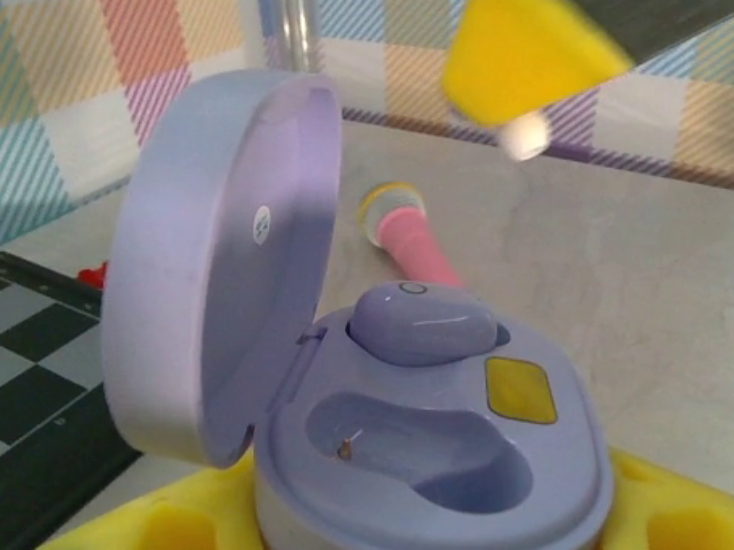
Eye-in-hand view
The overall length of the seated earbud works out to two centimetres.
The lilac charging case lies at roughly six centimetres from the camera.
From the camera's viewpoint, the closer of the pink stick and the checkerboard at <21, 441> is the checkerboard.
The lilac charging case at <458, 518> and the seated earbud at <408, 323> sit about three centimetres from each other.
